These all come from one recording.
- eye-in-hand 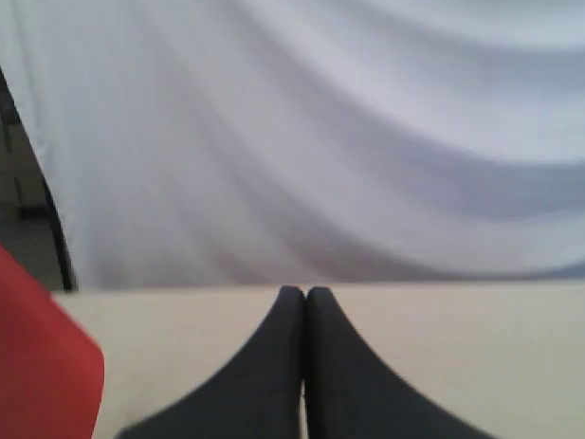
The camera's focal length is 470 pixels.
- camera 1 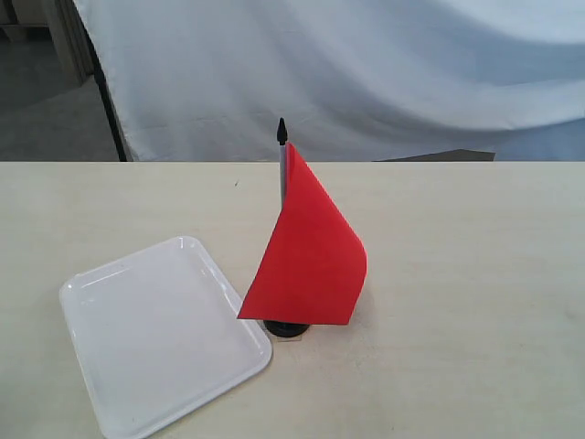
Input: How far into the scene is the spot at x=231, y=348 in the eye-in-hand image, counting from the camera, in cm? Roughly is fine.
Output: 56 centimeters
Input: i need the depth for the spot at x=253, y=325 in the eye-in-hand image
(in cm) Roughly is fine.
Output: 61 centimeters
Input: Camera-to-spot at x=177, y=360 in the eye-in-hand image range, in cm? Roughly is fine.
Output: 55 centimeters
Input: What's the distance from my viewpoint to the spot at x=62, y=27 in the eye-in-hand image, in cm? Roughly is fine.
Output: 79 centimeters
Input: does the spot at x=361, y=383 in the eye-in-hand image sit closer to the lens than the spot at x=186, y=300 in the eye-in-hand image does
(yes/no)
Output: yes
